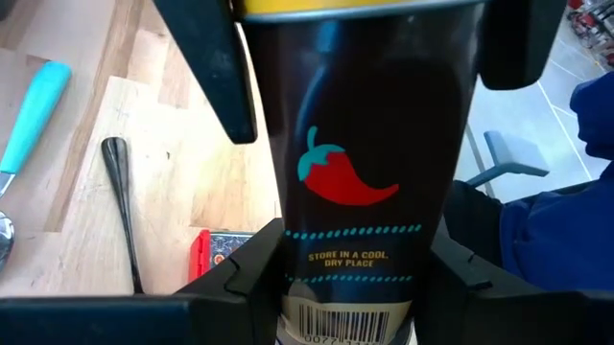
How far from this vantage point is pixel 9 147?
22.2cm

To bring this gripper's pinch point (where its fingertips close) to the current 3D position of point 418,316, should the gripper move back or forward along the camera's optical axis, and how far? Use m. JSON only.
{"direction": "back", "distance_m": 0.026}

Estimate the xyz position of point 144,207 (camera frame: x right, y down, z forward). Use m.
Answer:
(-0.136, 0.026, 0.255)

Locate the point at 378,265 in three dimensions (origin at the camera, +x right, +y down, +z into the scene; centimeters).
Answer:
(1.6, 2.1, 7.1)

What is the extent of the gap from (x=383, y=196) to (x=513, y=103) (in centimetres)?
344.8

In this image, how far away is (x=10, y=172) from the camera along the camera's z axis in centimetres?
21.6

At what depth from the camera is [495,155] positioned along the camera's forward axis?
0.736 m

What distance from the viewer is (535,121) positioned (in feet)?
9.573

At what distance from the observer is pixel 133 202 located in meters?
0.253

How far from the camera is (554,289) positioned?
59.6cm

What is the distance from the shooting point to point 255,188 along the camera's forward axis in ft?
1.019

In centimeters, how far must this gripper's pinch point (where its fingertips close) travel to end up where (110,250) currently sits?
20.3

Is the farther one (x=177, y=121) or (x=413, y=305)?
(x=177, y=121)

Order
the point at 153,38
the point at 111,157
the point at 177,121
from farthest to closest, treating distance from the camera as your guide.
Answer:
1. the point at 153,38
2. the point at 177,121
3. the point at 111,157

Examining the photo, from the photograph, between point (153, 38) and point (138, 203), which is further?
point (153, 38)

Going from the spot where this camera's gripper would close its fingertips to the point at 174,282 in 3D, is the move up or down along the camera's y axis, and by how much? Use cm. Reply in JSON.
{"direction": "down", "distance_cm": 6.4}

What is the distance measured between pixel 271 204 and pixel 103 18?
0.260 meters

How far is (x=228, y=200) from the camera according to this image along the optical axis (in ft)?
0.957

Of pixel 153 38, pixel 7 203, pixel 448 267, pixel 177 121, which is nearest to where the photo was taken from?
pixel 448 267

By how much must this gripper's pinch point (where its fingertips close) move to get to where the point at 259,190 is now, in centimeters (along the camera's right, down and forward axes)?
(-6.0, -0.4, 20.2)

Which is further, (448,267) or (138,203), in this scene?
(138,203)

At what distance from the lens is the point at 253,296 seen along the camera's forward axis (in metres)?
0.064

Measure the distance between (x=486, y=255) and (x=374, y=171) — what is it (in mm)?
762

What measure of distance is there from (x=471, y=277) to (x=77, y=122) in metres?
0.310

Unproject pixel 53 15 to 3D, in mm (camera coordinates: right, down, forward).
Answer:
(-244, -152, 293)

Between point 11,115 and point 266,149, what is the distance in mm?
211

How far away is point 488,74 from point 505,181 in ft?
8.284
